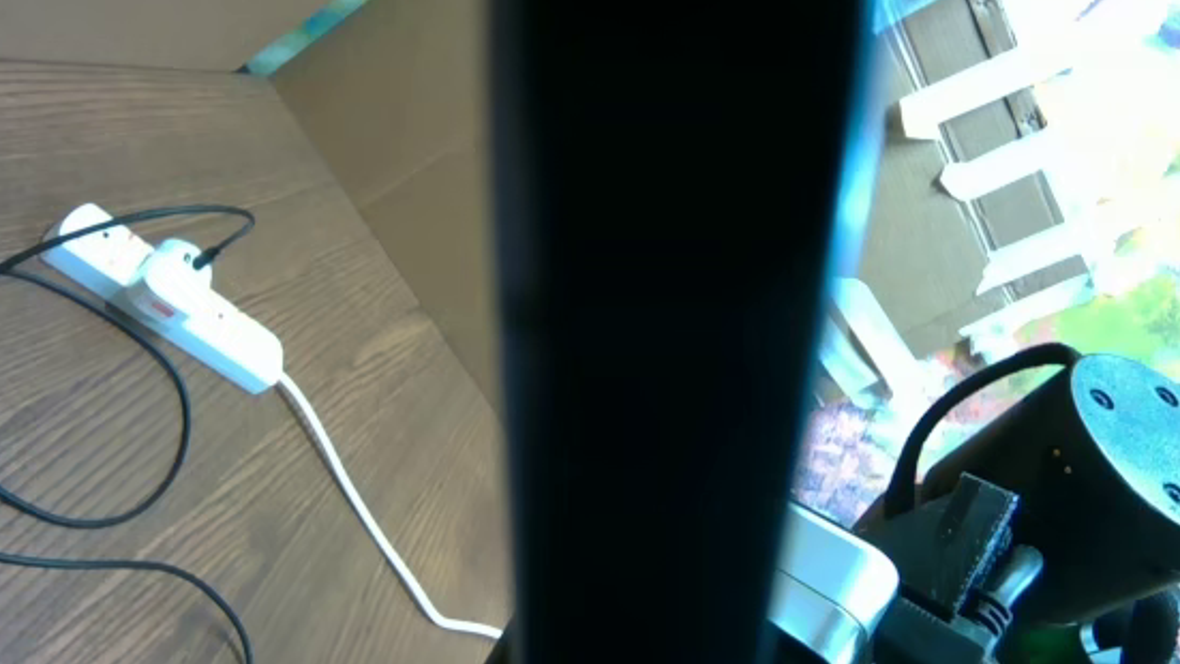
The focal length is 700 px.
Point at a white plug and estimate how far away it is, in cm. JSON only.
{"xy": [144, 277], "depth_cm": 53.1}
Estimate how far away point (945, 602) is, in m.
0.131
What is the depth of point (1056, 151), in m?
0.917
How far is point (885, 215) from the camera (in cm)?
96.0
